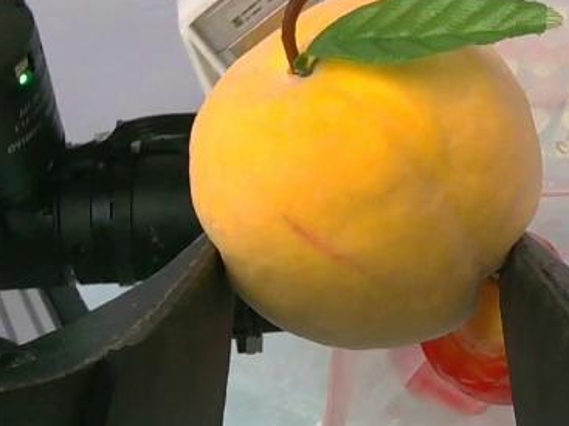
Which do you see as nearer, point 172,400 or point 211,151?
point 172,400

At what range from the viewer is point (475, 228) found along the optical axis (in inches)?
4.69

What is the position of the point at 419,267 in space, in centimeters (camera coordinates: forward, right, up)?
(11.8, 2.7, -1.0)

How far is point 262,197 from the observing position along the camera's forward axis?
0.118 m

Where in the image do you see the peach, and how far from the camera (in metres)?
(363, 169), 0.112 metres

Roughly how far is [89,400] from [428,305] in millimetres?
73

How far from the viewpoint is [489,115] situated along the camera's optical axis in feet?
0.380

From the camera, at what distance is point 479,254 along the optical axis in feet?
0.403

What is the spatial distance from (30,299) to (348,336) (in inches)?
26.87

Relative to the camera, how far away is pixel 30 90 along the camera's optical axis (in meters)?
0.209

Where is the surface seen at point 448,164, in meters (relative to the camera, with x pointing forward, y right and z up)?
(0.113, 0.032, 0.011)

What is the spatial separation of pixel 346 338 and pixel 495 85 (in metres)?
0.063

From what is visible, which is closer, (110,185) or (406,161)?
(406,161)

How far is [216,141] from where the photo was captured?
0.411 feet

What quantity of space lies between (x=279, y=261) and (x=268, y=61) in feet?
0.134

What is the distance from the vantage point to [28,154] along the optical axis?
221 millimetres

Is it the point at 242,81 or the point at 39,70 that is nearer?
the point at 242,81

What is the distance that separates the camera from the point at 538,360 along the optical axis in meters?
0.104

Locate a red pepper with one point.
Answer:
(468,353)
